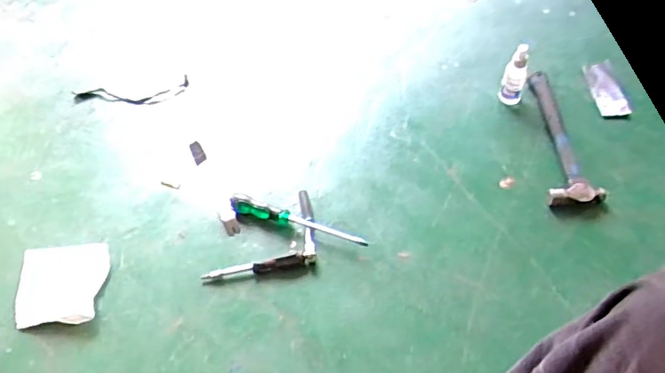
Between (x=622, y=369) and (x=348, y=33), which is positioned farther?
(x=348, y=33)

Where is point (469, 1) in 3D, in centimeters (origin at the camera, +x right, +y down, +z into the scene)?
(34.1, -46.0, 140.1)

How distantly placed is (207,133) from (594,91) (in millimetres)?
790

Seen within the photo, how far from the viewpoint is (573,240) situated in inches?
37.50

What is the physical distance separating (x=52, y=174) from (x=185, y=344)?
44.9cm

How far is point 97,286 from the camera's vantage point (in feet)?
3.073

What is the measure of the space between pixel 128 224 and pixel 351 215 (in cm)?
40.0

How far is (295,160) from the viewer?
43.02 inches

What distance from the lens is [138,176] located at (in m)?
1.071

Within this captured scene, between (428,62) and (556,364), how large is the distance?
902mm

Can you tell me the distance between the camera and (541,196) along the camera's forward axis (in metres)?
1.014

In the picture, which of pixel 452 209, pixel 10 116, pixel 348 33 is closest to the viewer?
pixel 452 209

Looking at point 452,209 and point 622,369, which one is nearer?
point 622,369

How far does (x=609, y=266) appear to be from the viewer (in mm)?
899

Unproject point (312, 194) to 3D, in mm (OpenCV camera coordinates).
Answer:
(-37, 14, 1037)

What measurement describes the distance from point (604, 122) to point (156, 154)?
89.5 cm

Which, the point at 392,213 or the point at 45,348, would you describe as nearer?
the point at 45,348

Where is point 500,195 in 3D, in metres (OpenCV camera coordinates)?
(0.311, 0.017, 1.040)

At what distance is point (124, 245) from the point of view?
3.233 ft

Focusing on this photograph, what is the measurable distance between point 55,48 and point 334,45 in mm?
635

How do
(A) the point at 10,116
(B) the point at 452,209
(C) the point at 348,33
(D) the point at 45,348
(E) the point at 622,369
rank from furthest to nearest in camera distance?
(C) the point at 348,33 → (A) the point at 10,116 → (B) the point at 452,209 → (D) the point at 45,348 → (E) the point at 622,369

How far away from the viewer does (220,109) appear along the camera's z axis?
118.0 cm

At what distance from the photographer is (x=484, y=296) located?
2.995 ft
